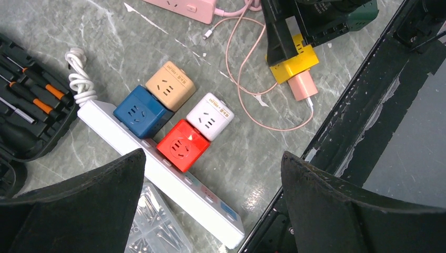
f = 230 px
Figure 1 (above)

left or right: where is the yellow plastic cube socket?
right

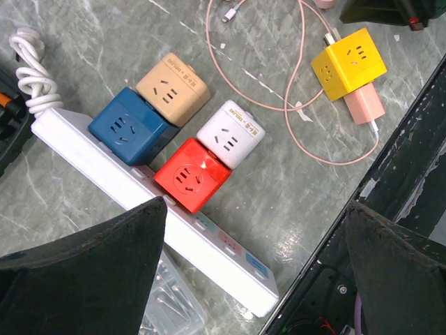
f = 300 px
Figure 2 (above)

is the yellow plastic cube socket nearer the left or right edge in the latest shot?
right

